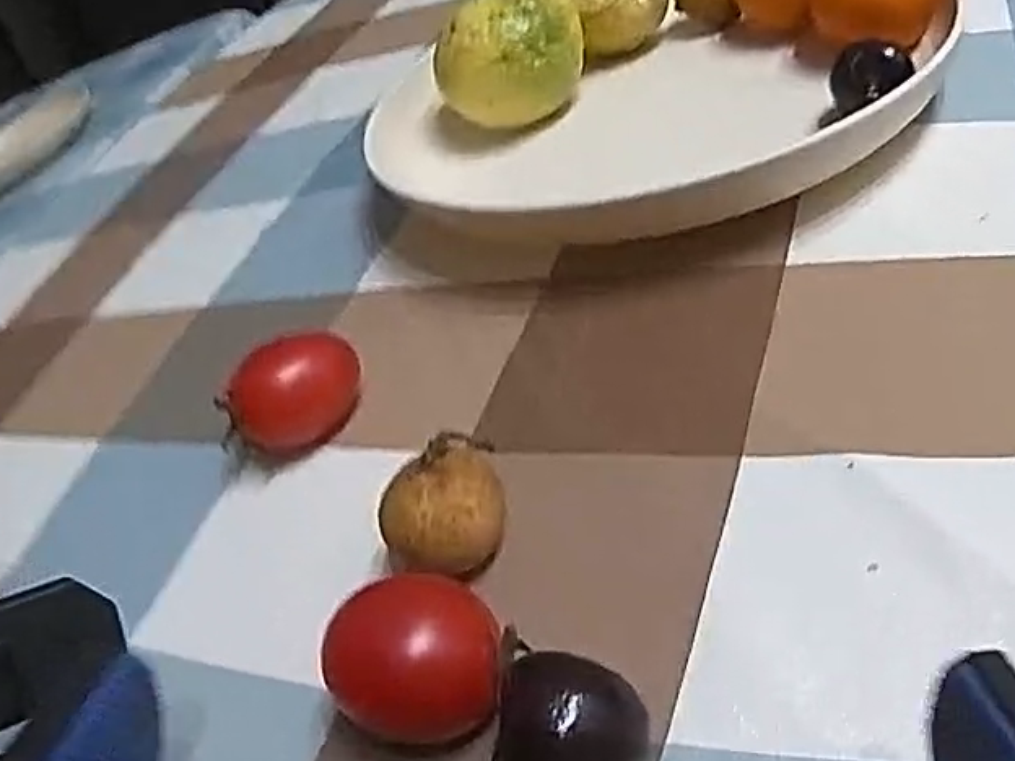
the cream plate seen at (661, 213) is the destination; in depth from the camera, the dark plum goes farther
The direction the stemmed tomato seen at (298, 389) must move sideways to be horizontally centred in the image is right.
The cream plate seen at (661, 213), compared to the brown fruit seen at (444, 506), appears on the right side in the image.
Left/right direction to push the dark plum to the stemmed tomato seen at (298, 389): left.
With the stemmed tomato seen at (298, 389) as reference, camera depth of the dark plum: closer.
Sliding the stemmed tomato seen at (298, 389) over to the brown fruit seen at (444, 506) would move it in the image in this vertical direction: down.
